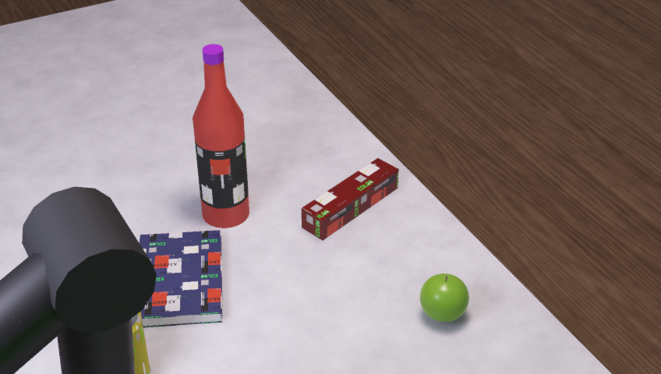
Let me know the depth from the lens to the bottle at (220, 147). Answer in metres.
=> Roughly 1.43 m
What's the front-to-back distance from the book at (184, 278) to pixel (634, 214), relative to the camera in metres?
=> Roughly 1.45 m
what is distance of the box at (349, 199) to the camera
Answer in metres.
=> Roughly 1.52 m
